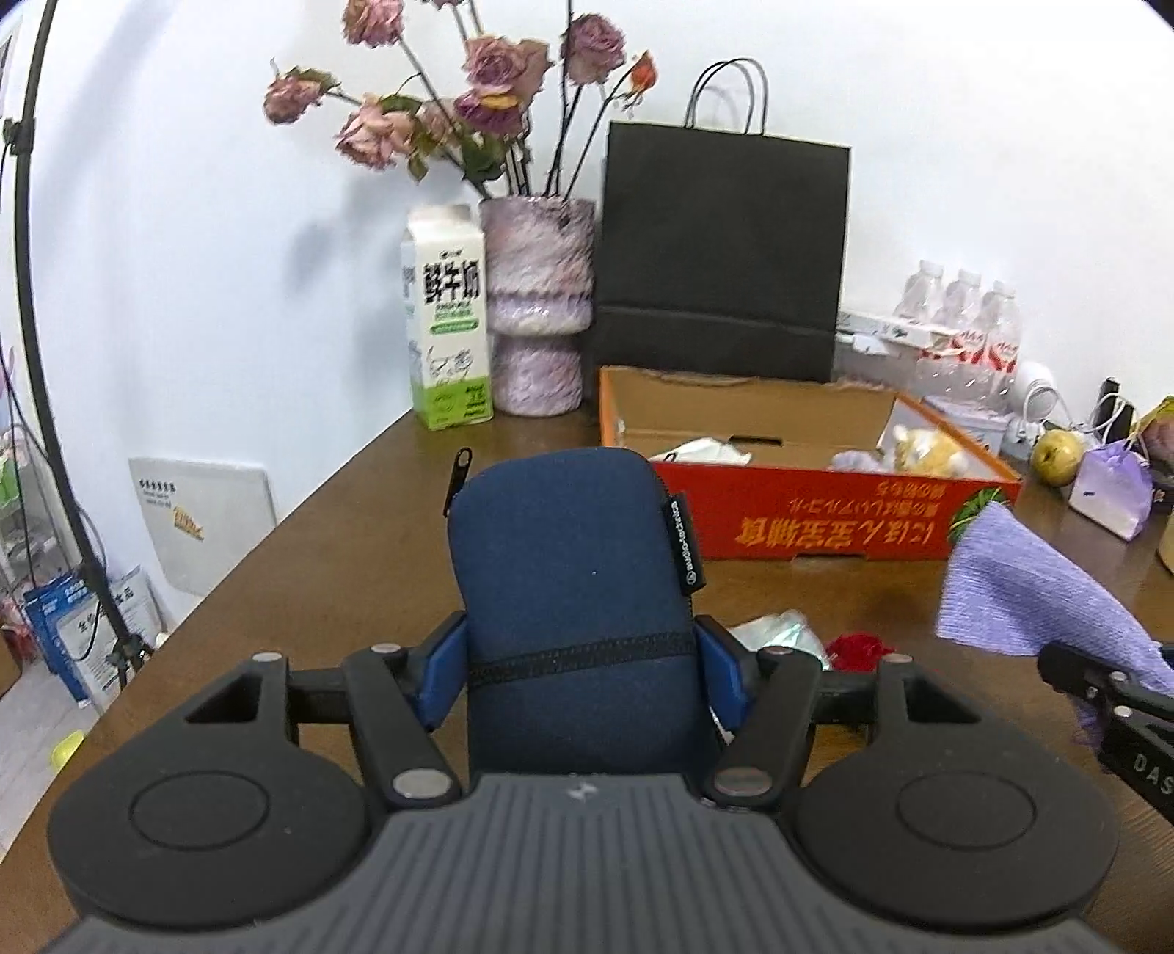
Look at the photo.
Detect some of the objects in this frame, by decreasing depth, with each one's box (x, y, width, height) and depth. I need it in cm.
- clear plastic bottle: [915, 269, 66, 128], 57.2 cm
- clear plastic bottle: [894, 260, 50, 64], 55.2 cm
- clear plastic bottle: [982, 286, 41, 124], 54.6 cm
- pink marbled vase: [481, 197, 113, 219], 52.7 cm
- black paper bag: [584, 123, 266, 259], 50.7 cm
- milk carton: [401, 205, 91, 224], 49.6 cm
- dried pink rose: [417, 99, 39, 44], 48.1 cm
- dried pink rose: [453, 90, 69, 46], 40.2 cm
- dried pink rose: [263, 71, 63, 54], 39.5 cm
- dried pink rose: [336, 95, 77, 75], 38.1 cm
- dried pink rose: [562, 14, 63, 71], 36.2 cm
- dried pink rose: [464, 36, 89, 74], 35.7 cm
- plush toy: [892, 425, 76, 53], 33.9 cm
- red cardboard box: [599, 367, 422, 192], 33.5 cm

